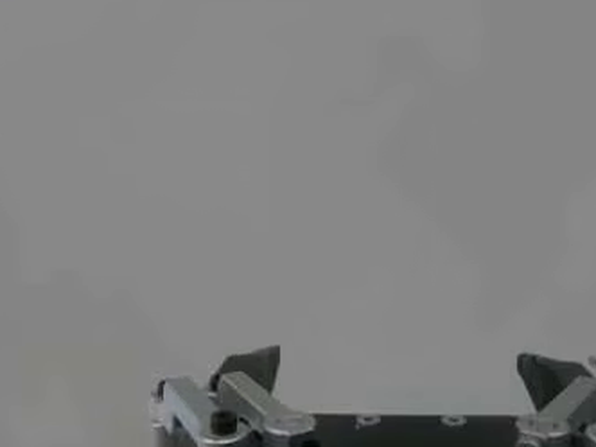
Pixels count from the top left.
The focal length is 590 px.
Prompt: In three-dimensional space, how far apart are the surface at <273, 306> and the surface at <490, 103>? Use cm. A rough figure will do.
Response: 31cm

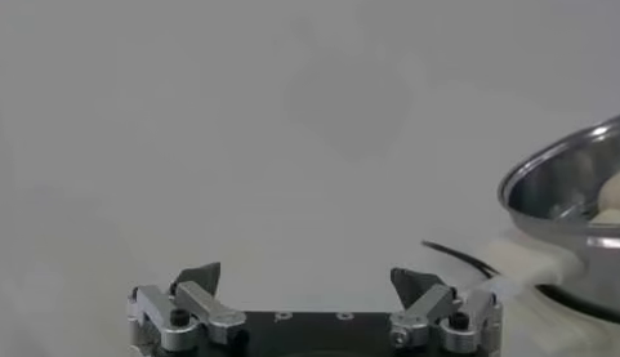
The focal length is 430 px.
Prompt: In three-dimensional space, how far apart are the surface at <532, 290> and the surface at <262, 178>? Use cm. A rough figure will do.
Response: 38cm

